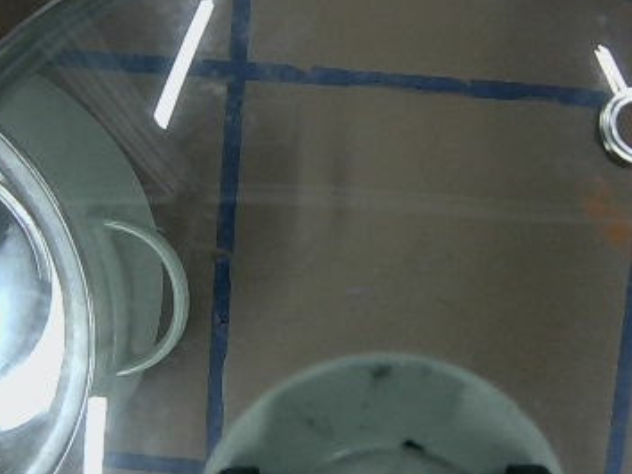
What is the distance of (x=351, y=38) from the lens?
18.10 inches

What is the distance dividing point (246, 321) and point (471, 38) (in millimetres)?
206

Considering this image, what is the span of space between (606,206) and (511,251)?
2.30 inches

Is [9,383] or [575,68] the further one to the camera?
[575,68]

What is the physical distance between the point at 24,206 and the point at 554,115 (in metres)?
0.284

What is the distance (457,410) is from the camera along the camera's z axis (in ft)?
0.501

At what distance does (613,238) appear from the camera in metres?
0.473

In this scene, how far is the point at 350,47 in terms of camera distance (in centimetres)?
46.0

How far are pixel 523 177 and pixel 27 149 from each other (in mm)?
268

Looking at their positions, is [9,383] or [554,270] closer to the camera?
[9,383]

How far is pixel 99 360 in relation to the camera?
363 millimetres

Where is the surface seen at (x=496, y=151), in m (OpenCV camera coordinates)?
(0.102, -0.048, 0.467)

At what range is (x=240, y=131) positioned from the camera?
47.0cm

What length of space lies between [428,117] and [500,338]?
0.136 meters

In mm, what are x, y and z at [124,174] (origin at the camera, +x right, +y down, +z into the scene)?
(-88, -29, 381)

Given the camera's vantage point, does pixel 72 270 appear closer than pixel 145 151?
Yes

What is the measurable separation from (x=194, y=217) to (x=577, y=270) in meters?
0.222

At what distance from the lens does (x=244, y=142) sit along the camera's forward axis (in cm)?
47.2

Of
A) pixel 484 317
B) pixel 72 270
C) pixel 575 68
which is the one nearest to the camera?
pixel 72 270

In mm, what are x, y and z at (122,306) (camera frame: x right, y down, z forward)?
(-85, 31, 370)

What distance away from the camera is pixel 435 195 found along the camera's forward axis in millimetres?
473

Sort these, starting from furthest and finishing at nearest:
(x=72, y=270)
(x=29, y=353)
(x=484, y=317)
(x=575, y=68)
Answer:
(x=484, y=317) > (x=575, y=68) > (x=29, y=353) > (x=72, y=270)

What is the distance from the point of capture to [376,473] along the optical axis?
13.3 cm
